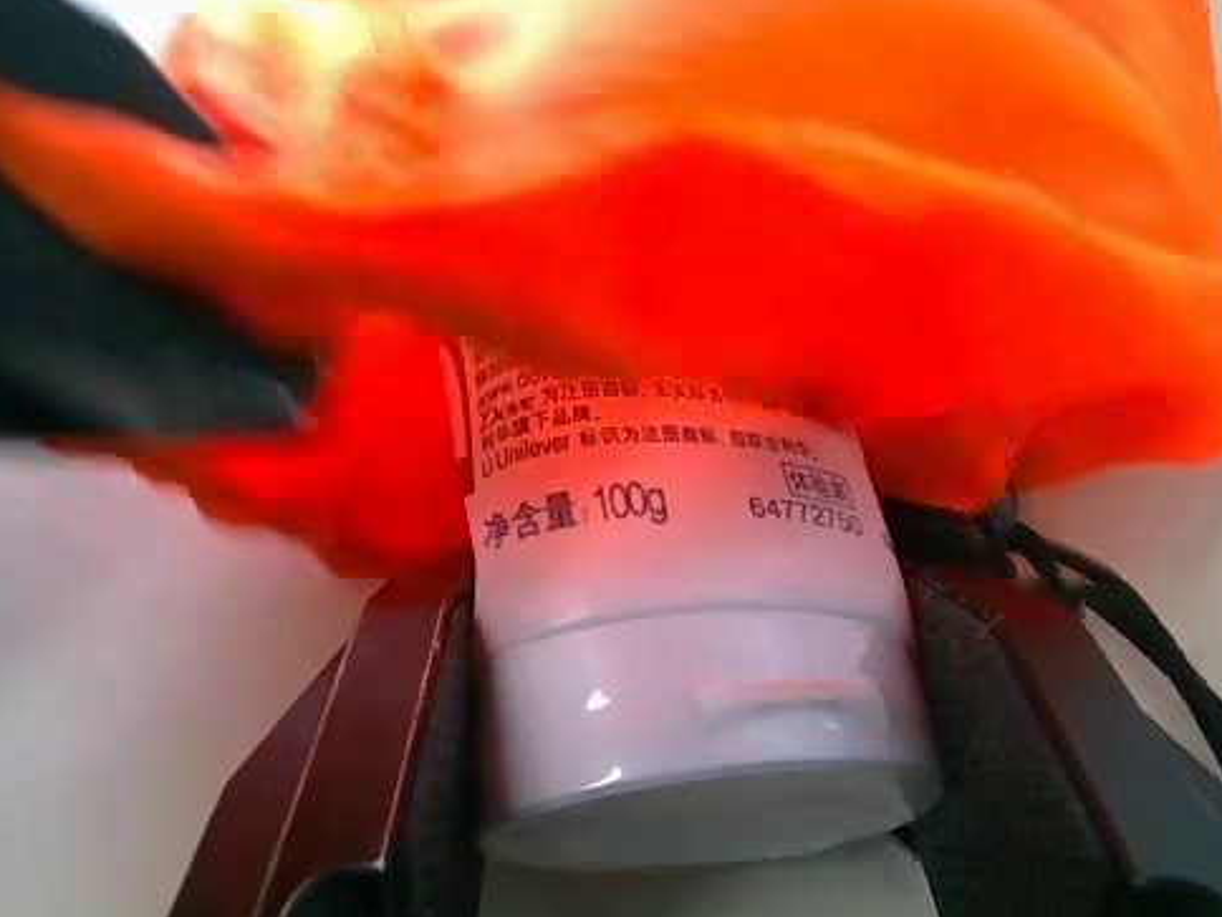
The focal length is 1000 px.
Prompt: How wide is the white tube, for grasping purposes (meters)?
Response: 0.035

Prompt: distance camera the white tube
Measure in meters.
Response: 0.071

